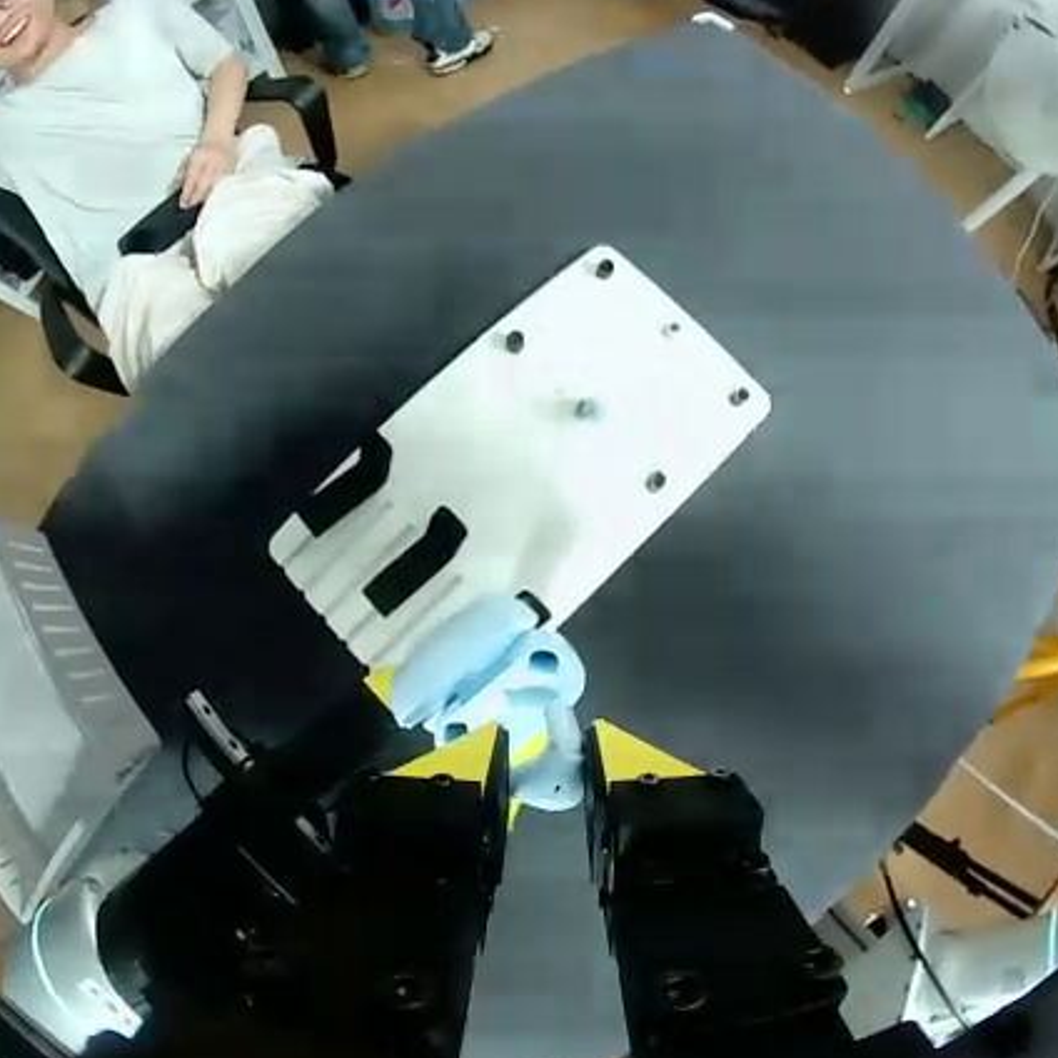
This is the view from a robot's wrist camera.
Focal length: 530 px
1. If someone dragged the earbud case @ (475, 669) to the black stands @ (412, 560), would that drag bring the object closer to the camera or farther from it?
farther
2. For the black stands @ (412, 560), the stationary target, which direction must the white board @ (572, 435) be moved horizontally in the image?
left
3. Seen from the camera, does the earbud case @ (475, 669) have to move closer or farther to get over to the white board @ (572, 435)?
farther
4. Is the 10 inches finger gap wide enough to fit the white board @ (572, 435)? Write 1 for yes and 0 for no.
1
5. In the image, should the earbud case @ (475, 669) move up or down to reach the white board @ (572, 435)?
up
